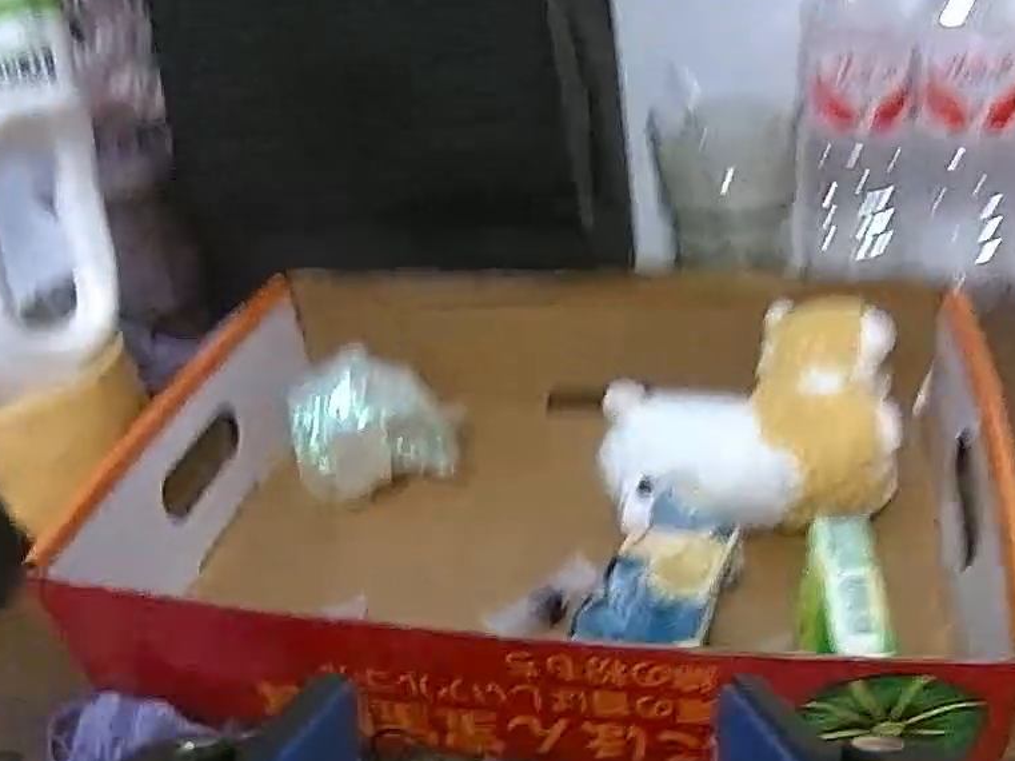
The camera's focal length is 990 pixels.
To reach the horizontal middle of the picture, the blue-yellow packet must slide left.
In the frame, the white-and-yellow plush toy relative to the red cardboard box at (x=987, y=487) is on the left.
With the blue-yellow packet as the reference, the shiny crumpled bag at (x=367, y=434) lies to the left in the picture.
The vertical direction in the picture that takes the blue-yellow packet to the shiny crumpled bag at (x=367, y=434) is up.
The photo shows the blue-yellow packet, relative to the green pack, on the left.
